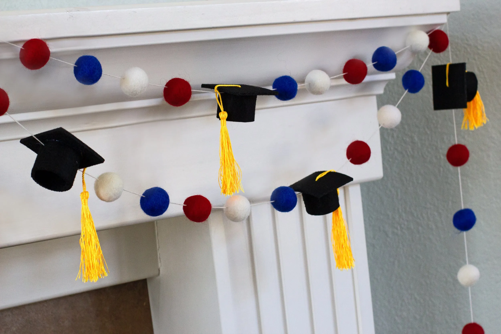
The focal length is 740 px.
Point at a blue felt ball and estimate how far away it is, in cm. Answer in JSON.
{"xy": [155, 201], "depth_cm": 64.5}
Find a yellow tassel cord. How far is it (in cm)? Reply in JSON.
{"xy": [89, 243], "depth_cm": 61.5}
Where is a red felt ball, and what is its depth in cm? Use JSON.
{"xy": [34, 54], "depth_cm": 56.4}
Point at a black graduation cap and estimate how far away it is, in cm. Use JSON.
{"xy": [59, 158], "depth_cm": 57.0}
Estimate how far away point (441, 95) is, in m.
0.800
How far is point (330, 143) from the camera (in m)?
0.764
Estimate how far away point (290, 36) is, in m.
0.673
